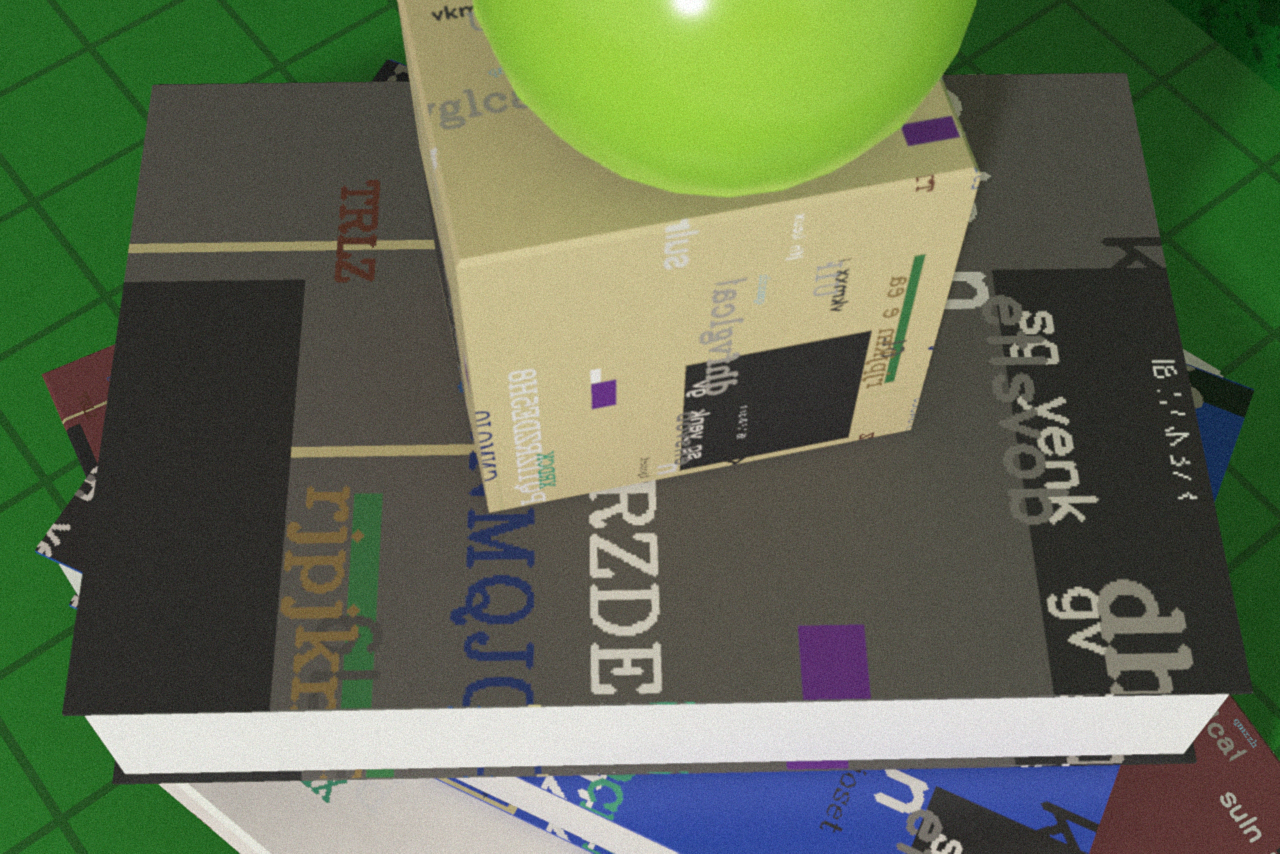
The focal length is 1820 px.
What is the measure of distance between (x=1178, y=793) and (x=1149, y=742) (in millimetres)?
67

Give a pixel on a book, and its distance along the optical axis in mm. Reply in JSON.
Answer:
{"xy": [652, 608], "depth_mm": 283}

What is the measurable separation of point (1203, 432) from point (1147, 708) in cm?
7.1

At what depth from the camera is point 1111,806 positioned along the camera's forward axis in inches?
14.09

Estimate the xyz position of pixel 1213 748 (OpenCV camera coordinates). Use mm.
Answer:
(115, 64, 364)

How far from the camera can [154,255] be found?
0.315 meters

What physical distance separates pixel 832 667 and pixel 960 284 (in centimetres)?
7.6

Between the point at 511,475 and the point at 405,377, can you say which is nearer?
the point at 511,475

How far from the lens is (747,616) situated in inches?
11.10

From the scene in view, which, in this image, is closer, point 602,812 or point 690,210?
point 690,210

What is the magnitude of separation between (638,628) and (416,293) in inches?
2.87

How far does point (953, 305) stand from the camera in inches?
12.26

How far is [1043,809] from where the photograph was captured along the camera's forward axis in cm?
30.0

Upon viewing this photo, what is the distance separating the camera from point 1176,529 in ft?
0.952

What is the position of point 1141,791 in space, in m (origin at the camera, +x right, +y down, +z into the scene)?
(0.099, 0.072, 0.360)

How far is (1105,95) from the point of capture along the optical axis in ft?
1.100

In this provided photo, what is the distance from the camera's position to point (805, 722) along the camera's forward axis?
0.944 feet

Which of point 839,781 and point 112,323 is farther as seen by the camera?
point 112,323
